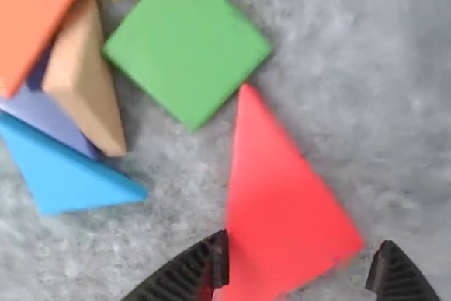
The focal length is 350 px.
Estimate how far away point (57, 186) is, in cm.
11.5
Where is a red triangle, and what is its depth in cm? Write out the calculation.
Position in the image: (290, 231)
Edges: (226, 207), (351, 221)
Apparent size = sqrt((351 - 226)**2 + (221 - 207)**2) = 126 px
Physical size ~ 4.5 cm
Distance from the camera = focal length * physical size / apparent size = 350 * 4.5 / 126 = 12.5 cm
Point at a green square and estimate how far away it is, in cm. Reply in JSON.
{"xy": [189, 50], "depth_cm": 10.3}
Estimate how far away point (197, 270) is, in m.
0.10
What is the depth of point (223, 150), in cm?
12.1
